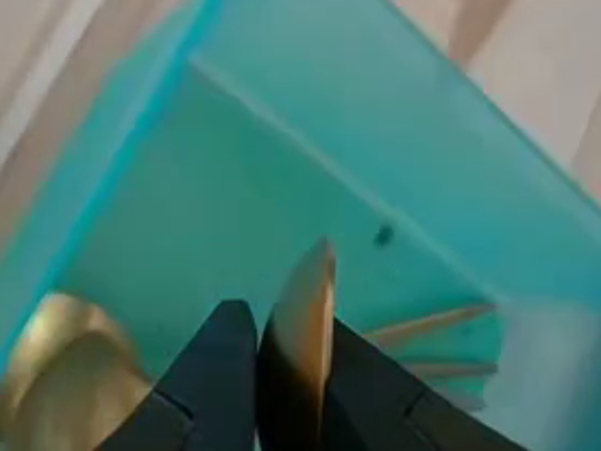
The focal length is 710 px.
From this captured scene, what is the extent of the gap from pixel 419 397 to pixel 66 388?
11.1 cm

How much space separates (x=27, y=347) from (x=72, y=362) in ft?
0.038

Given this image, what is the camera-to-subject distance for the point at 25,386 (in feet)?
0.544

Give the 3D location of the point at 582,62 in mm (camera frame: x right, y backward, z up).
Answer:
(105, -280, 62)

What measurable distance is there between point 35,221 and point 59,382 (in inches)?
1.55

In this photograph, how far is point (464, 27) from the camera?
245 mm

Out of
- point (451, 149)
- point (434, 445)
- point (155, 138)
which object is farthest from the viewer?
point (451, 149)

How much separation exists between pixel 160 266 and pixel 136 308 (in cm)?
1.3

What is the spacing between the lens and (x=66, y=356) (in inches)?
6.62

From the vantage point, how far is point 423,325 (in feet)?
0.805

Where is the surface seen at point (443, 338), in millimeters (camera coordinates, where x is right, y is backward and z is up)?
(48, -252, -39)

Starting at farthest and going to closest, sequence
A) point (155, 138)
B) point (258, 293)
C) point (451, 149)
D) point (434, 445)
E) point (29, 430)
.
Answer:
point (451, 149)
point (258, 293)
point (155, 138)
point (29, 430)
point (434, 445)

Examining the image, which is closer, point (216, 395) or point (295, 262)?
point (216, 395)

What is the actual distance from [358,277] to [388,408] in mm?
157

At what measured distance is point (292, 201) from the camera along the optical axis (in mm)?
212

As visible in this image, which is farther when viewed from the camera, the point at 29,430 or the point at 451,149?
the point at 451,149

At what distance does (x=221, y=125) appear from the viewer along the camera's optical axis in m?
0.197

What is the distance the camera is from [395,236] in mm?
235

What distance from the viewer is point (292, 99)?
0.209 m

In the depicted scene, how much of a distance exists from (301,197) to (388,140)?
37 mm

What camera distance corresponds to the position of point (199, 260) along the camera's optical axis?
0.197m

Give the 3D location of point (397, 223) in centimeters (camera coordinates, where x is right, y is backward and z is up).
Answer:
(3.1, -23.5, 0.1)

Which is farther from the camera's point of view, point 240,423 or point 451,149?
point 451,149
